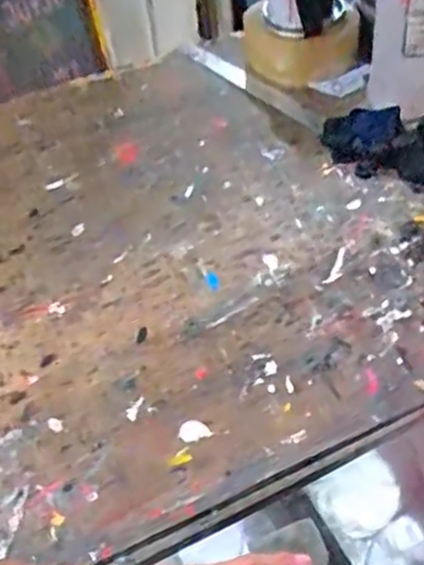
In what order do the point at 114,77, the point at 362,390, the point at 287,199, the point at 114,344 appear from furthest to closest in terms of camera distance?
the point at 114,77, the point at 287,199, the point at 114,344, the point at 362,390

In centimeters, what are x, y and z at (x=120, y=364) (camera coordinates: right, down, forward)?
(-7.4, 6.8, 56.2)

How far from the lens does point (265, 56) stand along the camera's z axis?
796 millimetres

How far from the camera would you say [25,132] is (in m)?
0.797

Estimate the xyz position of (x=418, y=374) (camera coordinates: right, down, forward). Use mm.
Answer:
(165, 73, 528)

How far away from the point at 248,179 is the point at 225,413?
0.275m

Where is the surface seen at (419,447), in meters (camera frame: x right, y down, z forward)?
(0.337, 0.268, 1.071)

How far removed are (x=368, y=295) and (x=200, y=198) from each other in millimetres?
209

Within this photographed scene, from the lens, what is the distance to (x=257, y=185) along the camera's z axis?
2.293 feet

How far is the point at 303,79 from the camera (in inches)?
31.74

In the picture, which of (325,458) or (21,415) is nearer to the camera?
(325,458)

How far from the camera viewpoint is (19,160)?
29.21 inches

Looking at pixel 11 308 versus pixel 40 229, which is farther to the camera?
pixel 40 229

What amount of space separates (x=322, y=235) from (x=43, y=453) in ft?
1.031

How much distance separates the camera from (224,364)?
21.72 inches

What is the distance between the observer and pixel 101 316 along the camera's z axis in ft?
1.962

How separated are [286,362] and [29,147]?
0.392 meters

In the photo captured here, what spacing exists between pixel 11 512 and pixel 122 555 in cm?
8.8

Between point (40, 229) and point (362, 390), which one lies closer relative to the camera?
point (362, 390)

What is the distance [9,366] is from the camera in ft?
1.881

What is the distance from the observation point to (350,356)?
54.6cm

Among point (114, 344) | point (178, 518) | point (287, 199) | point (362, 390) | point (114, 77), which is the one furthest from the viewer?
point (114, 77)

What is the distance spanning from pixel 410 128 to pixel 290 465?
38.3cm
